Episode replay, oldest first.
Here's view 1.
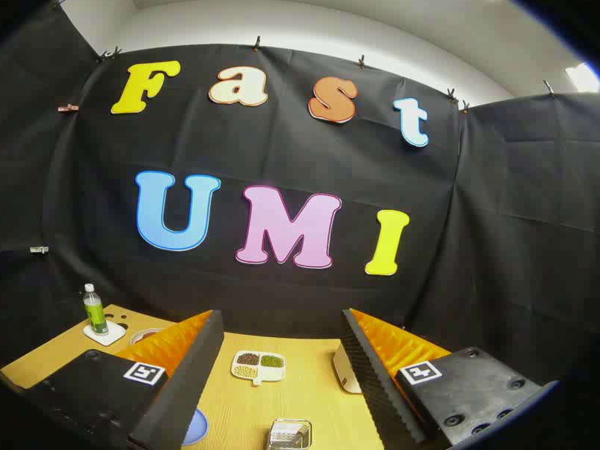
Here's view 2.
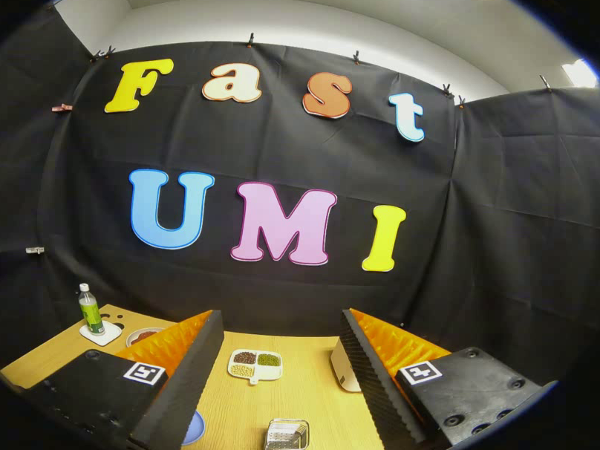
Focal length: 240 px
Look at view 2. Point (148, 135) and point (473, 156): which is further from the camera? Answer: point (473, 156)
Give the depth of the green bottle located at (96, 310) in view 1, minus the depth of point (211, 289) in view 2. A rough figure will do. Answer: -32 cm
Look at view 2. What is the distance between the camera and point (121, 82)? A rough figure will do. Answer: 66 cm
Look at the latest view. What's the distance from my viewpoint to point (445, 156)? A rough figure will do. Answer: 95 cm
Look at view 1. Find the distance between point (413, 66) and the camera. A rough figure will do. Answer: 91 cm
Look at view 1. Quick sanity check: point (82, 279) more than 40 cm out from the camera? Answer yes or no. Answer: yes
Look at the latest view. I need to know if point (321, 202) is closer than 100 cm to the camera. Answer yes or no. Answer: yes
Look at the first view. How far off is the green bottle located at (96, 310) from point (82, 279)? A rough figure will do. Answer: 40 cm
